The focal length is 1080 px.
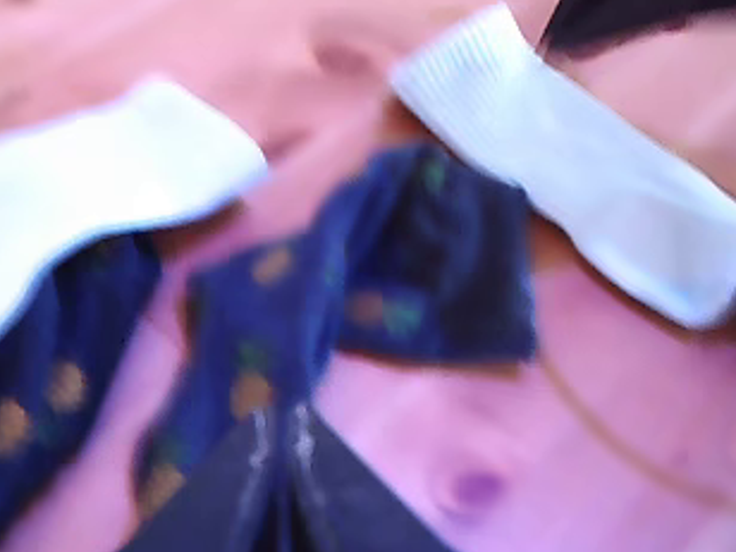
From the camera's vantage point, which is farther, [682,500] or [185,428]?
[682,500]

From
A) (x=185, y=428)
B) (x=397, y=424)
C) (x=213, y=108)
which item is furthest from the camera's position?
(x=213, y=108)

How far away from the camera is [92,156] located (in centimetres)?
35.4

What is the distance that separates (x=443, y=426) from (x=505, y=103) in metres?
0.136

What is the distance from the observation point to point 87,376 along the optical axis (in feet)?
1.036

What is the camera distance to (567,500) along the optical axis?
1.131 ft

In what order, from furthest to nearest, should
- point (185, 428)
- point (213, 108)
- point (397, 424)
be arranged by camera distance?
point (213, 108) → point (397, 424) → point (185, 428)

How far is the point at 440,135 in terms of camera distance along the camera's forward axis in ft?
1.364

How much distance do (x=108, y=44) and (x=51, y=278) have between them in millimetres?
138

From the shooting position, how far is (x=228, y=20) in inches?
17.35

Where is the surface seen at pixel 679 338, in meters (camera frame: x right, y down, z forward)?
(0.105, 0.021, 0.386)

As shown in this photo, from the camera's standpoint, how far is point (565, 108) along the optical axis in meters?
0.418

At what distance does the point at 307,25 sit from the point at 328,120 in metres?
0.054

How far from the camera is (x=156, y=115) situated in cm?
37.5

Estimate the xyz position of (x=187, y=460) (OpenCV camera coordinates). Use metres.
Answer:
(-0.050, 0.051, 0.299)

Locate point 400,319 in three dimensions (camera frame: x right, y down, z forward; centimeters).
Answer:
(1.0, 1.4, 35.7)

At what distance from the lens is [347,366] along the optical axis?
357mm

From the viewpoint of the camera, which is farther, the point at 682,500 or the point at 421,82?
the point at 421,82

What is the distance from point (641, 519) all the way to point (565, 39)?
0.548 feet

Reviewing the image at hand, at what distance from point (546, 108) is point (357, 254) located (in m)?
0.108

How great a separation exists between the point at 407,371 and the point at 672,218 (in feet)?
0.333

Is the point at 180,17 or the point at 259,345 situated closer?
the point at 259,345

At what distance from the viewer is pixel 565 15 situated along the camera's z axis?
0.392m
